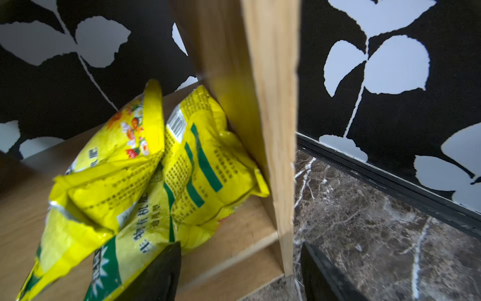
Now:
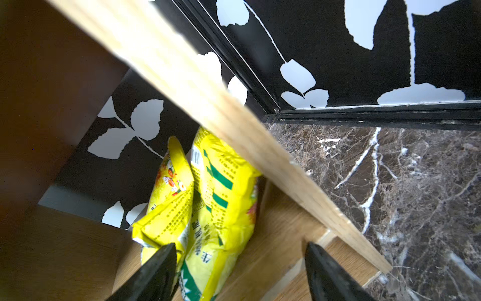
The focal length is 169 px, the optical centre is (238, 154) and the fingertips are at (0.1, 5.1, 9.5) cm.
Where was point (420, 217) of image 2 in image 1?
[319, 230]
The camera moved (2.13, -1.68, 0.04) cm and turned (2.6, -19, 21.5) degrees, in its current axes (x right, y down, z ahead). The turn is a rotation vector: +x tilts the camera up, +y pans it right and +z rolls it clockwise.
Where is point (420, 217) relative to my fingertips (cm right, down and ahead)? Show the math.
Match in image 1: (319, 230)
Lens distortion: small, but non-square pixels can throw off triangulation
Depth ~ 19.6 cm
Right of the camera ~ 21.3 cm
Down from the camera ~ 6.8 cm
Offset = (right, down, depth) - fingertips = (21.3, 6.8, 19.6) - (0.1, 5.1, 9.5) = (21.2, 1.7, 10.1) cm
Would the fingertips close on that exact spot? no
